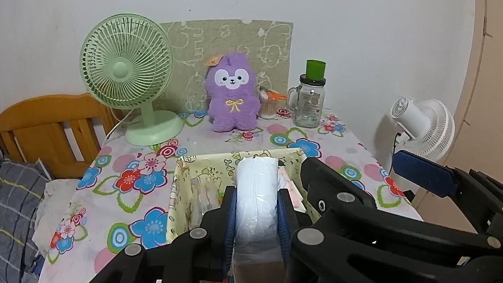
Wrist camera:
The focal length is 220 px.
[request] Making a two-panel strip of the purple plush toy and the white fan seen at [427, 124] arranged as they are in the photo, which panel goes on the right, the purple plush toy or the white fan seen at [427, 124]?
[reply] the white fan
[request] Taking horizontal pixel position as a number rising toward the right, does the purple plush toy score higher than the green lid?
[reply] no
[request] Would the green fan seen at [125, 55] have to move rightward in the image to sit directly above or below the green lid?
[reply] yes
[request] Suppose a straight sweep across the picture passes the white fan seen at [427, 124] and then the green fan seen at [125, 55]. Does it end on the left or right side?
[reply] left
